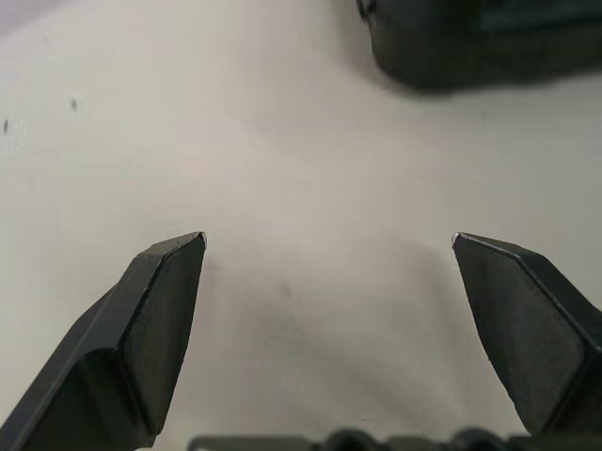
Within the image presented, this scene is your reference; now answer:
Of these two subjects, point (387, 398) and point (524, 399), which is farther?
point (387, 398)

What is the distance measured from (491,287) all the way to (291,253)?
0.058 metres

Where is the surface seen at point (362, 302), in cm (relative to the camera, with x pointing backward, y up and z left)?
(-10.8, -2.2, -1.8)

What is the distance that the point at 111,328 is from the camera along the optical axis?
0.198 feet

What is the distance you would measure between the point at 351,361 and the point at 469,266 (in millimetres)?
40

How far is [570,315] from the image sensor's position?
61mm

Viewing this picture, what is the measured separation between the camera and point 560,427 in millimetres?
63

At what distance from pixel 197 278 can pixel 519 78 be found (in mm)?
141

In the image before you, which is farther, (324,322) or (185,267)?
(324,322)

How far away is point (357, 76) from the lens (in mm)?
160

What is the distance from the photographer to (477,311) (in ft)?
0.289

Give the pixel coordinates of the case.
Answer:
(470, 42)

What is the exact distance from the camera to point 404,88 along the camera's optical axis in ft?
0.507

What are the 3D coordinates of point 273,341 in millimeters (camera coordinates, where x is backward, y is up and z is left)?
(-105, -32, 8)

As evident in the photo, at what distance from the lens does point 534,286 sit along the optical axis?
0.069 meters

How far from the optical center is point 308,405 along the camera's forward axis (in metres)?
0.097

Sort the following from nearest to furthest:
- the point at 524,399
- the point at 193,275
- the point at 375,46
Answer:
1. the point at 524,399
2. the point at 193,275
3. the point at 375,46
